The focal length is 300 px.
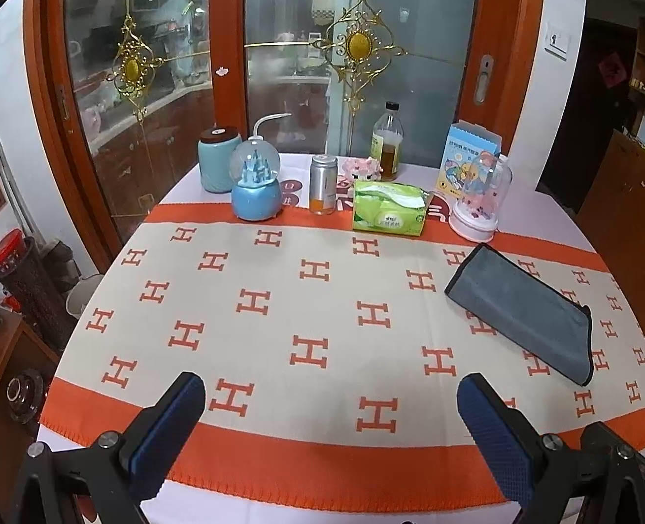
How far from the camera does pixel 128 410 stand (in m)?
0.294

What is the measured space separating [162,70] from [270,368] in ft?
3.039

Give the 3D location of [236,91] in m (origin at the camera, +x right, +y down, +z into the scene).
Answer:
(-0.238, -0.483, 0.731)

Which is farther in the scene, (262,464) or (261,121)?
(261,121)

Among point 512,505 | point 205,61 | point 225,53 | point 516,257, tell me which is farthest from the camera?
point 205,61

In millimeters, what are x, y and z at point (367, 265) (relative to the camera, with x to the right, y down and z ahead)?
(75, 5, 504)

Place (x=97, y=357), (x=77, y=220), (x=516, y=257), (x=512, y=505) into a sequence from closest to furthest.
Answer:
(x=512, y=505)
(x=97, y=357)
(x=516, y=257)
(x=77, y=220)

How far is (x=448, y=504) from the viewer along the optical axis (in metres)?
0.230

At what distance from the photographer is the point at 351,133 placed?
0.849m

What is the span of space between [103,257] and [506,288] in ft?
5.074

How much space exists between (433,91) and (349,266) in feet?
1.995

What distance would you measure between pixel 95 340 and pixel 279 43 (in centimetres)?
80.2

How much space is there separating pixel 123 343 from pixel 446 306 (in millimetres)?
497

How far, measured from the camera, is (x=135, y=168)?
37.87 inches

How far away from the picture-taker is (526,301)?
17.46 inches

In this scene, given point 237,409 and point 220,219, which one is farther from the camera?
point 220,219

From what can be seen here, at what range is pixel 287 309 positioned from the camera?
1.405ft

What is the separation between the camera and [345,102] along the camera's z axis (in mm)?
780

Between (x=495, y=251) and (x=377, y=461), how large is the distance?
0.449 m

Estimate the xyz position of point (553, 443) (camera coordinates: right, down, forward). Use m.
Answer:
(0.069, 0.052, 0.058)

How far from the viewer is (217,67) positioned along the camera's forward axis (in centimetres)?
67.7

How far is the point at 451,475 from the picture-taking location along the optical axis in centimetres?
25.6

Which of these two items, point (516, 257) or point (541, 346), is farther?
point (516, 257)
